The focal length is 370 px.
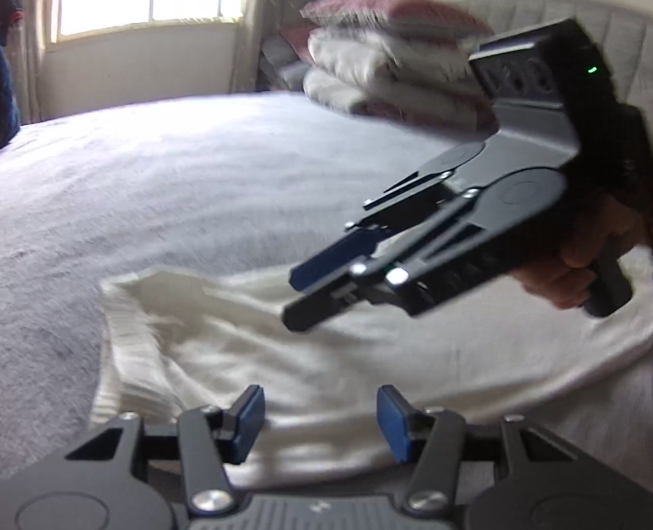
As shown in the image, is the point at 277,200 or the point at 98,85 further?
the point at 98,85

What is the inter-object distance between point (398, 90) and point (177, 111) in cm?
70.8

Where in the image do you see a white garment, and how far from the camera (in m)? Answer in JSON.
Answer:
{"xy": [324, 353], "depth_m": 0.203}

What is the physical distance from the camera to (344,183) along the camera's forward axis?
48.3 cm

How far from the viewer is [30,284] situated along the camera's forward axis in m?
0.234

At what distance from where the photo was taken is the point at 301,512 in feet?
0.175

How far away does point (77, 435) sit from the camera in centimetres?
13.8

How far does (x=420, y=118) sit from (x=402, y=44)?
0.827 ft

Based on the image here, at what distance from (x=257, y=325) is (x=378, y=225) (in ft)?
0.306

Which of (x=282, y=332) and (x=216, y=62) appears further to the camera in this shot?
(x=216, y=62)

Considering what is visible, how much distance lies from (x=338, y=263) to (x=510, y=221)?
11.3cm

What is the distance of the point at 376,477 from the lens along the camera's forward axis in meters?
0.141

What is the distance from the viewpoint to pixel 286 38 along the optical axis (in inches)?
84.67

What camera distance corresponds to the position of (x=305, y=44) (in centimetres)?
203.6

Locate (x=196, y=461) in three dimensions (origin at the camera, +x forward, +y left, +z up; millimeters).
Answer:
(69, 29, -43)

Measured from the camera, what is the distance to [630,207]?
146mm

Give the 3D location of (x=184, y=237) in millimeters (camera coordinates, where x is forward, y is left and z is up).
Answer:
(317, 128, 27)

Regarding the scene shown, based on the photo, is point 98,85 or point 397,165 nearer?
point 397,165
